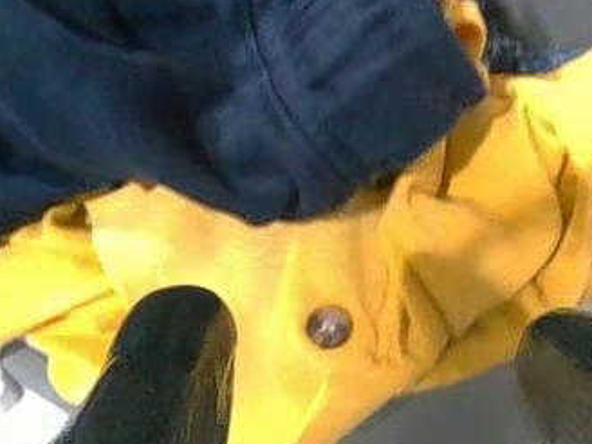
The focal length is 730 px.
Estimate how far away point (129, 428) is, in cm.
6.6
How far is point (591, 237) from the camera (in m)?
0.206
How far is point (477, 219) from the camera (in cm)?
20.7
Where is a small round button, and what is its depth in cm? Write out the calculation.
Location: (327, 327)
Edge pixels: (305, 327), (351, 327)
Size in the image = 351 - 305 = 46 px
True size ≈ 1.2 cm
Depth = focal length · true size / size in the image = 730 · 1.2 / 46 = 19.0 cm
